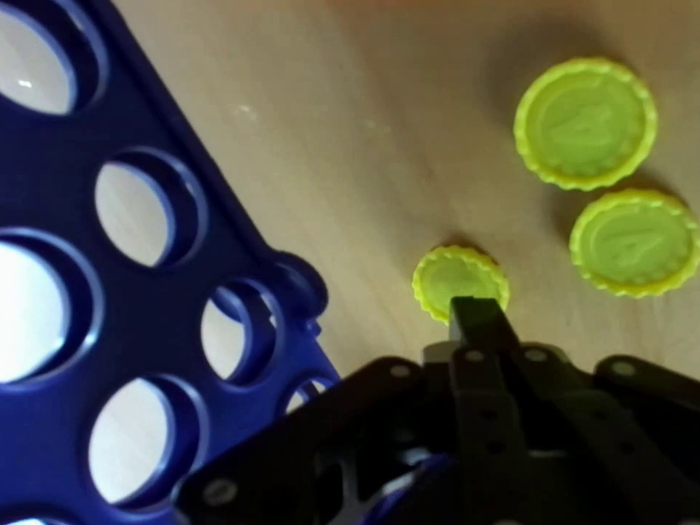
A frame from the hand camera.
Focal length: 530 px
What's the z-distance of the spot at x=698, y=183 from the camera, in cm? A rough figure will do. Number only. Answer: 13
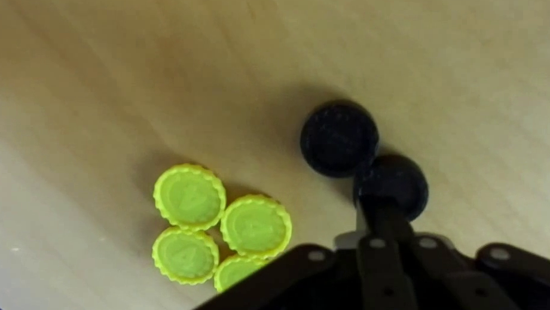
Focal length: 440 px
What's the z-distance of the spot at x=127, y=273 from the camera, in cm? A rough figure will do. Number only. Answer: 22
